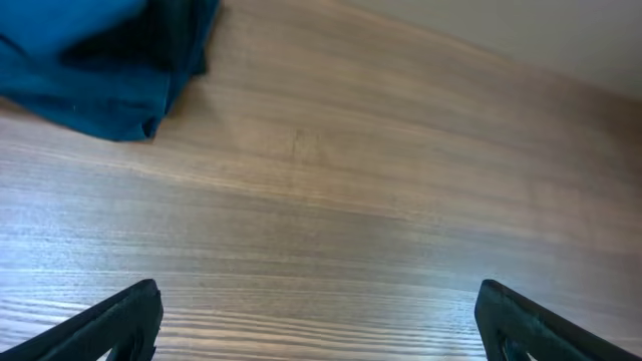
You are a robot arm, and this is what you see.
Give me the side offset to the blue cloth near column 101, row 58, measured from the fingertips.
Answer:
21.0 centimeters left
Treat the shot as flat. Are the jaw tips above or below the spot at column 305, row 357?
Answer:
Above
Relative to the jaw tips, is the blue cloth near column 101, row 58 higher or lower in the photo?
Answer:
Higher
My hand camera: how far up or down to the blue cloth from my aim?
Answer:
4.2 centimeters up
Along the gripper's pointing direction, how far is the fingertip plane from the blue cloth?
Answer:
About 25.6 centimeters
